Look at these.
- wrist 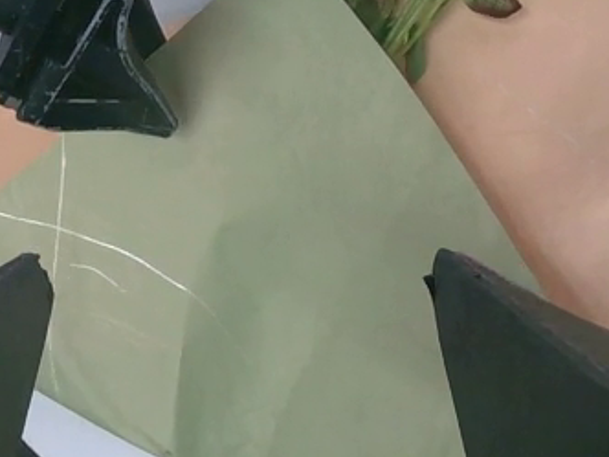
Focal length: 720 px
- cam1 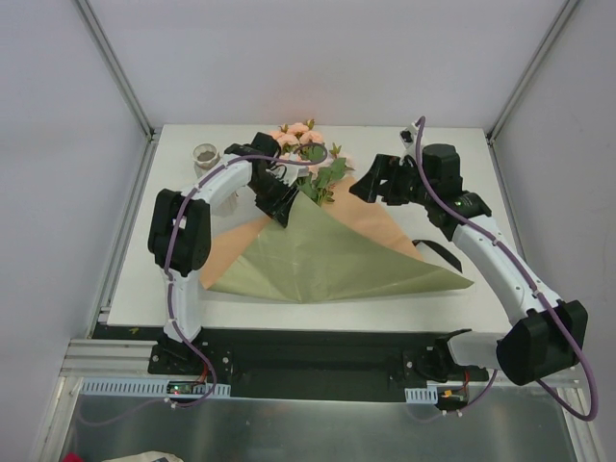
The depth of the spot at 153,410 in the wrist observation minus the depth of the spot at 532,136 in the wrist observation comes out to 3.9 inches.
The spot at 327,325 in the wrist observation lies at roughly 15.8 inches from the camera.
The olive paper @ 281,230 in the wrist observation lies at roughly 15.9 inches from the camera.
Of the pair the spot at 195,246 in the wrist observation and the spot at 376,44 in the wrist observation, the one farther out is the spot at 195,246 in the wrist observation.
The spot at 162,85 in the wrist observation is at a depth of 16.2 inches.
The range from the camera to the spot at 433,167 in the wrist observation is 14.6 inches.
